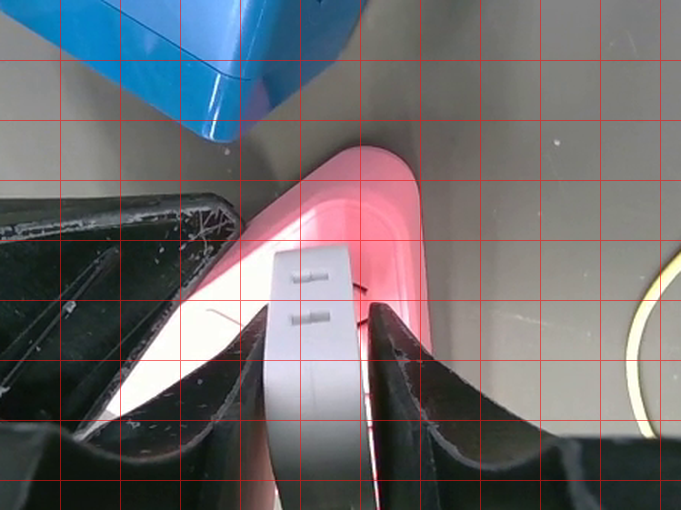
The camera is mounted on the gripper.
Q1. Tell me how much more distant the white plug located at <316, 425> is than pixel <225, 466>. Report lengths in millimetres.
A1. 31mm

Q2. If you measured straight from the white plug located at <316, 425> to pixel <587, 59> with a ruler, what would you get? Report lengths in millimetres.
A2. 100mm

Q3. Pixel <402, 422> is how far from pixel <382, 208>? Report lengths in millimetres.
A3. 75mm

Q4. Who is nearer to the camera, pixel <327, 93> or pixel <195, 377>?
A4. Pixel <195, 377>

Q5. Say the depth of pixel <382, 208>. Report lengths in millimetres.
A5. 148mm

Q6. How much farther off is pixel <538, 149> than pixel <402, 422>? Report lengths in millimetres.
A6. 69mm

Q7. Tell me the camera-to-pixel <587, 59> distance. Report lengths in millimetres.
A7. 133mm

